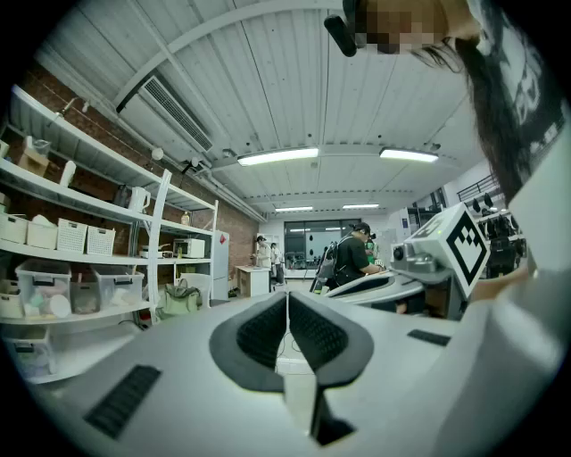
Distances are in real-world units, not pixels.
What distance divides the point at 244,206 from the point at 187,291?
9.831 feet

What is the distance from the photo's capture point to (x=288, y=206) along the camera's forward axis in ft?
14.827

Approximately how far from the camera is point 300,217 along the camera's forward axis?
16.297 feet

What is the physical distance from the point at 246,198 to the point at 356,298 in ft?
14.419

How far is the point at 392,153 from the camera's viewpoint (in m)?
1.561

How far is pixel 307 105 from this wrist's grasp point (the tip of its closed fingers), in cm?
200.1

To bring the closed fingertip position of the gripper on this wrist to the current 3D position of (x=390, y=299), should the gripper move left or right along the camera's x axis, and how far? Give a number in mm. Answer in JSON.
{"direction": "right", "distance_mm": 80}

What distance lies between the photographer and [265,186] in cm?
353.8

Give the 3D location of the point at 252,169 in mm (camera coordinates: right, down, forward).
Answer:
(-718, -1240, 2711)

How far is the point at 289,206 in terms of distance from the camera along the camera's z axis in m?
4.503

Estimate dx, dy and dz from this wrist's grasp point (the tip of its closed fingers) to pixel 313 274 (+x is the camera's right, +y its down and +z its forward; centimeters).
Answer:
(99.7, 171.3, 462.4)

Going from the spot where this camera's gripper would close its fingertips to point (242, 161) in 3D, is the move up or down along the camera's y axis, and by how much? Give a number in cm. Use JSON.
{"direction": "up", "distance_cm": 103.7}

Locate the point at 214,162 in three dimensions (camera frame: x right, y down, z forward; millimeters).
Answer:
(-1387, -1236, 2274)

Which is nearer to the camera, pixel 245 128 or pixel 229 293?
pixel 245 128

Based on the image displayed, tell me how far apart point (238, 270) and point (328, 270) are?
9.953ft

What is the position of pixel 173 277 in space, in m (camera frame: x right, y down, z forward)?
(-1.799, 0.808, 1.696)

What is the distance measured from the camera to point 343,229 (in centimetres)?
467.0

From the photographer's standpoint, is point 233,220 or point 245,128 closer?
point 245,128

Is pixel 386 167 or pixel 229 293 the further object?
pixel 229 293

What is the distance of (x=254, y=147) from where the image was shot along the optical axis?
208.0 cm

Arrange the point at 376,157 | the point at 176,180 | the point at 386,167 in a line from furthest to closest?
1. the point at 386,167
2. the point at 376,157
3. the point at 176,180

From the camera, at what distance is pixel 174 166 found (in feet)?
5.798

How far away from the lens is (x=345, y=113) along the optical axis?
4.541ft

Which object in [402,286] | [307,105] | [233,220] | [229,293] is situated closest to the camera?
[402,286]

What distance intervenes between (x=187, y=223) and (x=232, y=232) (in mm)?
2164

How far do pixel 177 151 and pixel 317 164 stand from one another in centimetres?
246.3

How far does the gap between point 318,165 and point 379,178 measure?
172.5 centimetres
